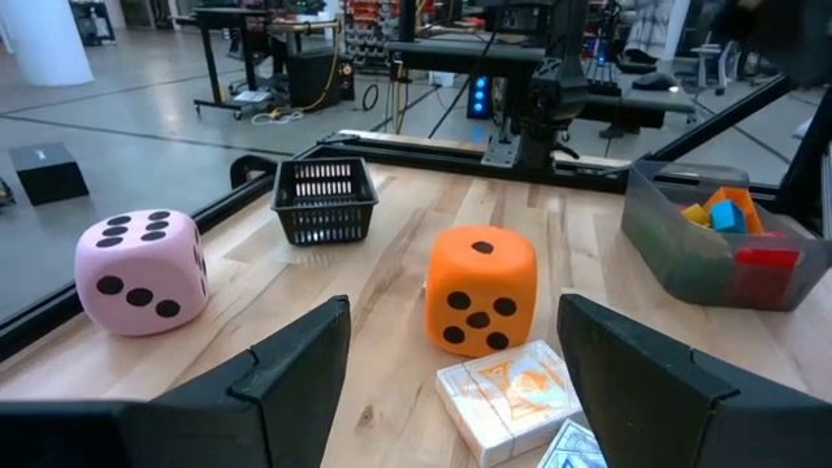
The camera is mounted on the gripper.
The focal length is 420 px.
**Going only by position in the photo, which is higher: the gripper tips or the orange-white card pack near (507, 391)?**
The gripper tips are higher in the photo.

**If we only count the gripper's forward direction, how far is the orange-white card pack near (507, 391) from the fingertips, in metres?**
0.132 metres in the pointing direction.

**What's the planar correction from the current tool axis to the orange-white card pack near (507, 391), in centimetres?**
Move the gripper 4.8 centimetres to the right and 13.7 centimetres down.

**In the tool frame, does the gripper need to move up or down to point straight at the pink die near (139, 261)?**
In the gripper's frame, pointing straight at the pink die near (139, 261) requires the gripper to move down.

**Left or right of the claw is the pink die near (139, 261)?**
For the pink die near (139, 261), it's left.

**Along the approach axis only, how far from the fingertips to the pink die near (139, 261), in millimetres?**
188 millimetres.

